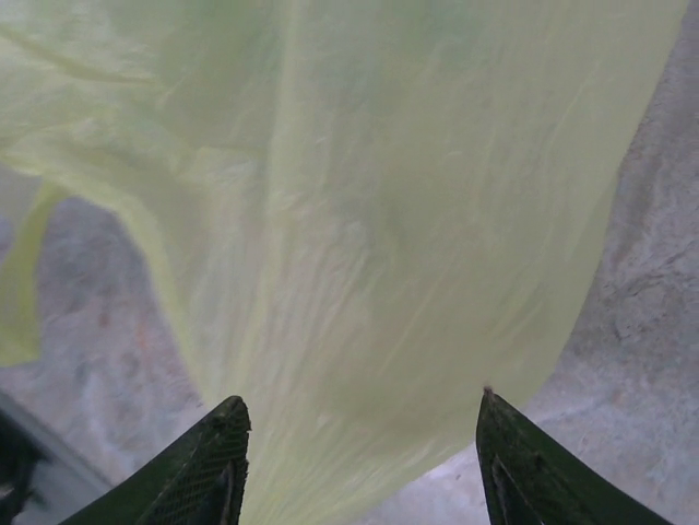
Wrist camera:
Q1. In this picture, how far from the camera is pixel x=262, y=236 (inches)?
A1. Around 9.7 inches.

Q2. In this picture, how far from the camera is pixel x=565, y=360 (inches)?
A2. Around 6.8 inches.

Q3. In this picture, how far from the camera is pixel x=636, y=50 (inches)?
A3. Around 6.8 inches.

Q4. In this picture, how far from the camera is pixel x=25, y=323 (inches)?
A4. Around 13.6 inches.

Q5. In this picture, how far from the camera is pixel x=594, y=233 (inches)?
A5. Around 6.8 inches.

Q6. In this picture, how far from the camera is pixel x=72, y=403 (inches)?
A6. Around 12.2 inches.

